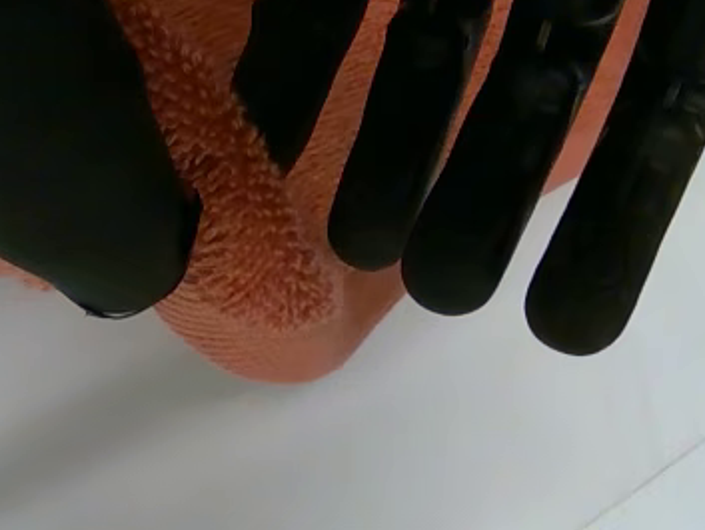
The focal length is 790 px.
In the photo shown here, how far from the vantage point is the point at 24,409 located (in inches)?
7.45

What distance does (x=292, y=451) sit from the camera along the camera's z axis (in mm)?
223

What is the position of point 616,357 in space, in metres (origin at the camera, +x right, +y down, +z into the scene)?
(0.097, 0.034, 0.289)

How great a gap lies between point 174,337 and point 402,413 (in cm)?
7.6

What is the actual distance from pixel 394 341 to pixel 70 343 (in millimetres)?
95

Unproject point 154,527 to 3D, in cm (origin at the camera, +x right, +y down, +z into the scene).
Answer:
(-5.3, 6.9, 20.3)

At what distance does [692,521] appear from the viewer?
1.003 ft

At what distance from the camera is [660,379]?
300 millimetres

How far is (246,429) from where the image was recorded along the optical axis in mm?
216

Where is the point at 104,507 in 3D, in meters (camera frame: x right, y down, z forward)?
(-0.064, 0.062, 0.197)

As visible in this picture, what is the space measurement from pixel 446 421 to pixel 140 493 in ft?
0.323

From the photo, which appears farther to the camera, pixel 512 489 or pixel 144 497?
pixel 512 489

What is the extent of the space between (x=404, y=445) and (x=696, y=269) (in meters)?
0.149

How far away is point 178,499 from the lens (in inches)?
8.12

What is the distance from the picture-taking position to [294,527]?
8.74 inches

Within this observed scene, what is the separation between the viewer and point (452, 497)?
249 millimetres

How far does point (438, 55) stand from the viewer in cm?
13.6

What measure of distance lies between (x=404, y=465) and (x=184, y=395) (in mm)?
74

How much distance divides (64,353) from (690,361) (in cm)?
23.5
